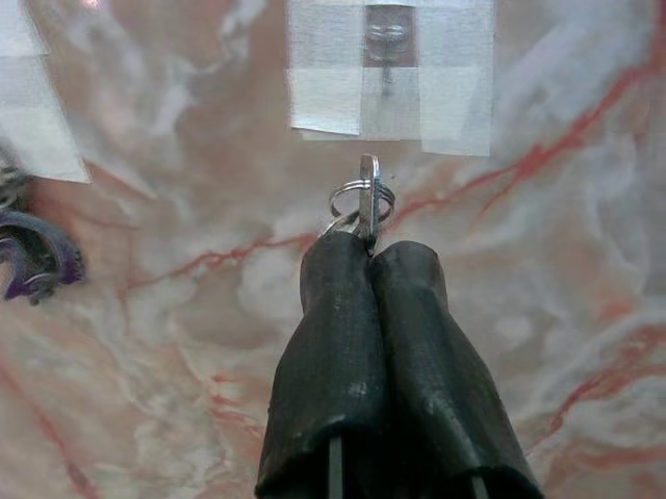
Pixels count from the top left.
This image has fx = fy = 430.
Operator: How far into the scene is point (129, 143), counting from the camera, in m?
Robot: I'd say 0.221 m.
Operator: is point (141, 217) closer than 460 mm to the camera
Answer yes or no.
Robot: Yes
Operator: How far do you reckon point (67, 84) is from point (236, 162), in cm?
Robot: They're about 8.9 cm apart.
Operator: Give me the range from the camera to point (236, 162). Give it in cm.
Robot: That's 22.4 cm.
